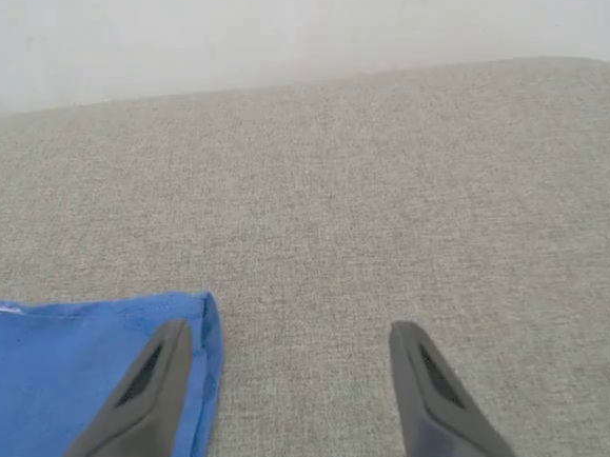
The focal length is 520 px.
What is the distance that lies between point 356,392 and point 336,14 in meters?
0.37

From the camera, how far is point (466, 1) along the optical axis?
45.6cm

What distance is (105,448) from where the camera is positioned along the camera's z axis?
0.07 m

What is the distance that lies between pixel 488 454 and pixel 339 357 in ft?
0.37

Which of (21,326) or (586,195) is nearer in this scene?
(21,326)

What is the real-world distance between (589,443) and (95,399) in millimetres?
161

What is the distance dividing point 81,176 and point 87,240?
0.192 ft

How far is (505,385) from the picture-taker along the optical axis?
0.568 feet

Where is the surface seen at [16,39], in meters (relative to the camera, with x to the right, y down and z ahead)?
(-0.253, -0.165, 0.457)

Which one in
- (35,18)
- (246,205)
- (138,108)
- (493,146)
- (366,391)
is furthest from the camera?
(35,18)

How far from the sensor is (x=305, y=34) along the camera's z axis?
1.540 ft

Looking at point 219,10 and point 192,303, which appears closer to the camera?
point 192,303

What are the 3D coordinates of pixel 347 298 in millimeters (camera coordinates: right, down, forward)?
(16, 28, 202)

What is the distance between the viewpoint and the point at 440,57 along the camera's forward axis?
1.610 feet

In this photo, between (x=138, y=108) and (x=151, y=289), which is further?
(x=138, y=108)

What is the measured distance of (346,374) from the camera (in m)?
0.18

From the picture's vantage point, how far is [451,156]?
0.899ft

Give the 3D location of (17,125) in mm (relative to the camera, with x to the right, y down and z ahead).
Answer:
(-192, -68, 345)

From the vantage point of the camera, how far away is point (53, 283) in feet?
0.70

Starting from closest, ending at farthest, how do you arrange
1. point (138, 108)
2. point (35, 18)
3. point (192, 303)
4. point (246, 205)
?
point (192, 303), point (246, 205), point (138, 108), point (35, 18)

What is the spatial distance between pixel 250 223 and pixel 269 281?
0.124 feet

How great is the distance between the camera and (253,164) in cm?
27.6

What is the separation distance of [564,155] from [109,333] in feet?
0.77
